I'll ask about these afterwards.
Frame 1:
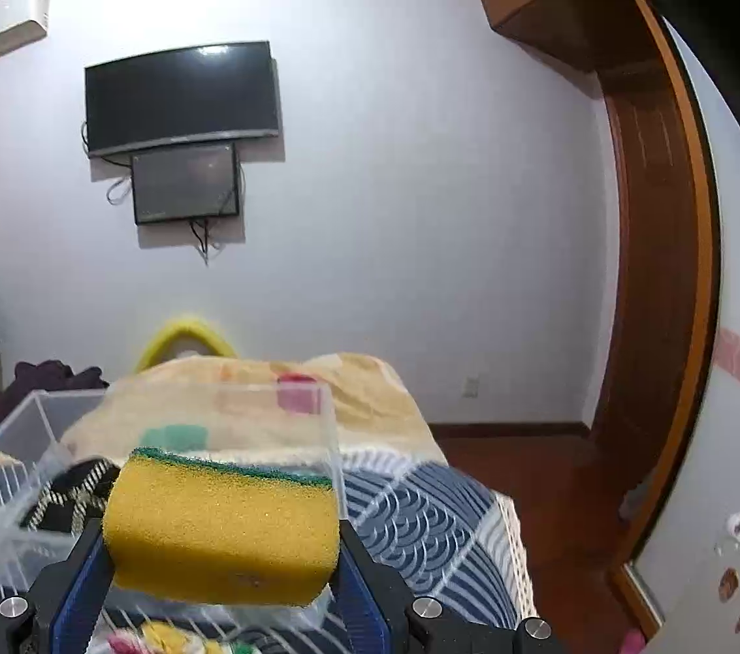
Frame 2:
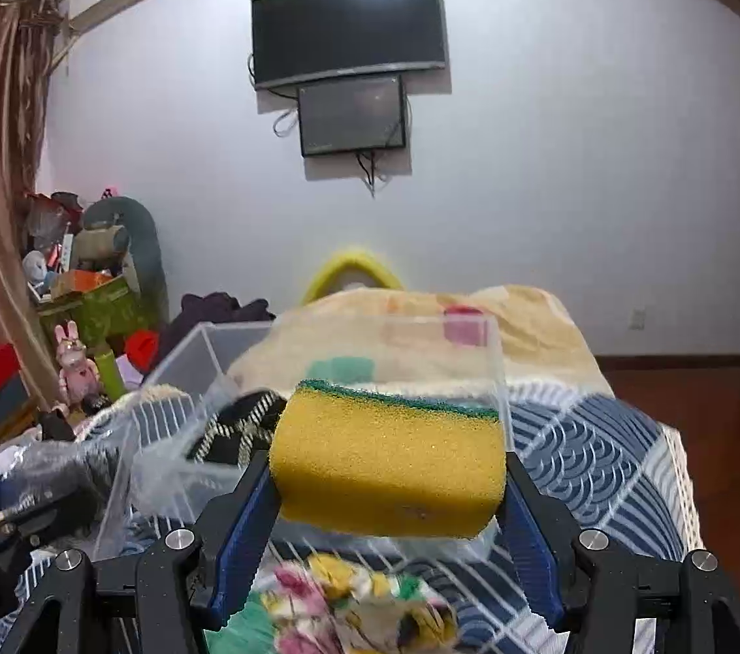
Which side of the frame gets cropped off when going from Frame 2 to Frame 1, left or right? left
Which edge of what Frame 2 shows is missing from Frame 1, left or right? left
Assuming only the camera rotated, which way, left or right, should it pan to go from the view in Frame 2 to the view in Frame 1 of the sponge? right
